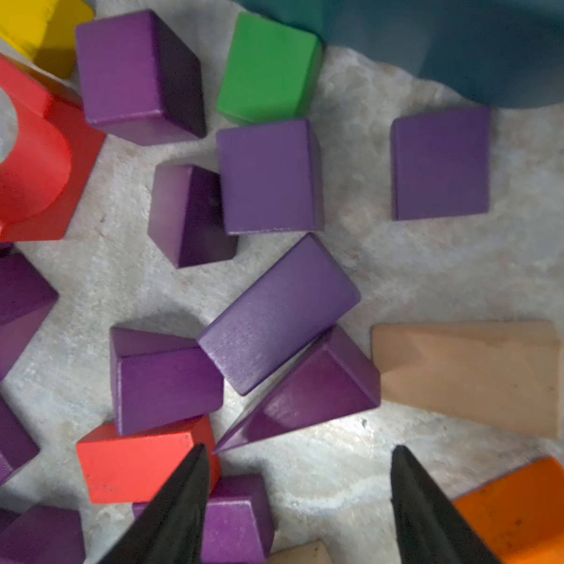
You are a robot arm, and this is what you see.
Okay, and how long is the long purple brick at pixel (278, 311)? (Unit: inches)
2.3

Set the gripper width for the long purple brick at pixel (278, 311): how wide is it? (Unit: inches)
1.1

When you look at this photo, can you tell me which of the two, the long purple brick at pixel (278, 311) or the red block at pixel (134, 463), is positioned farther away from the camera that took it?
red block

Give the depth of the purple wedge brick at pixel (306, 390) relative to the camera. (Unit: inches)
4.4

